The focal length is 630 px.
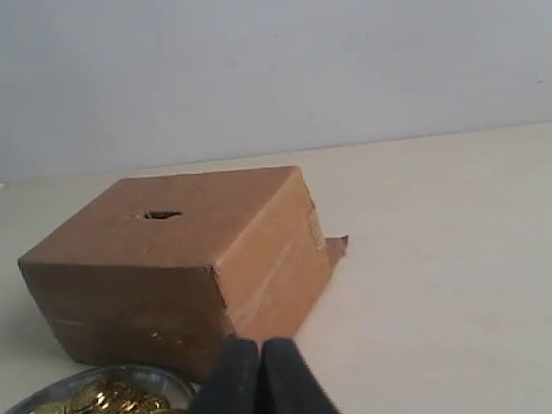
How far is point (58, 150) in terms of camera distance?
100.0cm

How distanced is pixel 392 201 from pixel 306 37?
0.723ft

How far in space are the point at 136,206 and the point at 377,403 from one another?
0.246 metres

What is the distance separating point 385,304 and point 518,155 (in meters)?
0.245

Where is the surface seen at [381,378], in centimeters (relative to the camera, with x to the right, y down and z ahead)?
(7.0, 11.4, 42.1)

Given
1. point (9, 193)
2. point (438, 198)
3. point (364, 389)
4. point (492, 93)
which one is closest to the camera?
point (364, 389)

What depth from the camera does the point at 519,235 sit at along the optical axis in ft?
1.693

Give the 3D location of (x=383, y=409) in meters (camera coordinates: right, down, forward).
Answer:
(0.067, 0.127, 0.397)

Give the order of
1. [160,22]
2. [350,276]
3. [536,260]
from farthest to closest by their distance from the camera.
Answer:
[160,22] → [350,276] → [536,260]

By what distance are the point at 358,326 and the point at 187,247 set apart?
146mm

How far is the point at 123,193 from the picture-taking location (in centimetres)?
54.8

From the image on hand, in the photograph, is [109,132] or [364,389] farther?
[109,132]

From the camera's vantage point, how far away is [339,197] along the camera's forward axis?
664mm

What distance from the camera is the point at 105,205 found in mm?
536

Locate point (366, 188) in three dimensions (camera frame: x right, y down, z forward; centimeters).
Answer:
(9.4, -1.9, 66.3)

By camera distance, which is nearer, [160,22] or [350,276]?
[350,276]

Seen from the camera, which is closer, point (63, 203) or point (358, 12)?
point (358, 12)

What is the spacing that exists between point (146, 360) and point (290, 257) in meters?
0.139

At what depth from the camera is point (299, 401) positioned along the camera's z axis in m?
0.091

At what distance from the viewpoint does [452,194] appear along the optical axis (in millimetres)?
602

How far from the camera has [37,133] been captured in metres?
0.996

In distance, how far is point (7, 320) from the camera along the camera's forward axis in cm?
64.7

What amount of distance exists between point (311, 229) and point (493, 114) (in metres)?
0.294
